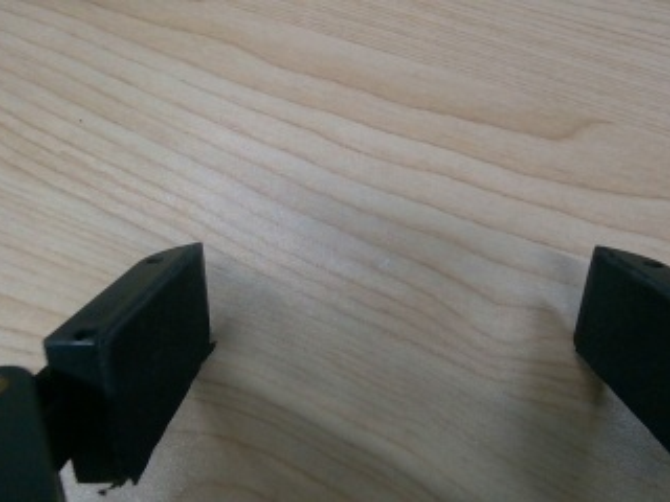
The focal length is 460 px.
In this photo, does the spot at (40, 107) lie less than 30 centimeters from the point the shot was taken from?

Yes

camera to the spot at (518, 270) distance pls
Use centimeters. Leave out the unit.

10.7

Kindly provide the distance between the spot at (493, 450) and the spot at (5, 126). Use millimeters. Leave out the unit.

154

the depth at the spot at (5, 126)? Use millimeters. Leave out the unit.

133

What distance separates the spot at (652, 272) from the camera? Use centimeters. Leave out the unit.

7.3

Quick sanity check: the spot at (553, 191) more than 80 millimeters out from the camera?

Yes

